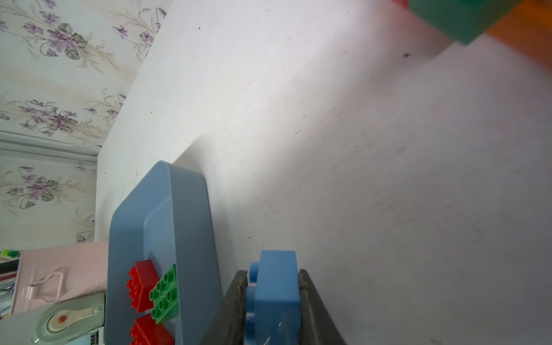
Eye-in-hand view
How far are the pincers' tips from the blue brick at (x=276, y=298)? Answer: 0.026 m
